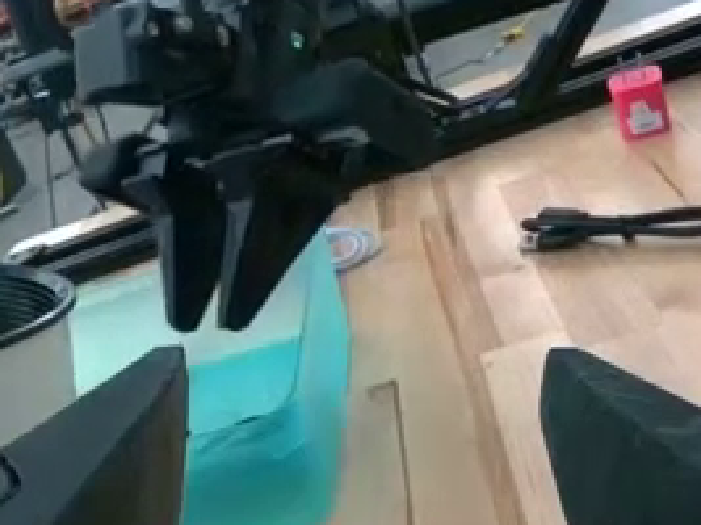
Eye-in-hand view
> Depth reading at the spot at pixel (623, 444)?
[A] 0.09 metres
[B] 0.16 metres
A
> Is the spot at pixel (261, 161) nearer the camera than the spot at pixel (361, 45) is?
[A] Yes
[B] No
A
> How far off is the spot at pixel (662, 282) from whoever took this picture?
[A] 0.16 metres
[B] 0.28 metres
[C] 0.94 metres
[D] 0.51 metres
D
> Let me check the distance from the spot at pixel (662, 282) to the spot at pixel (347, 3).
[A] 0.45 metres
[B] 0.26 metres
[C] 0.15 metres
B
> The spot at pixel (581, 17) and the spot at pixel (623, 444): distance?
[A] 0.45 metres
[B] 0.65 metres
B
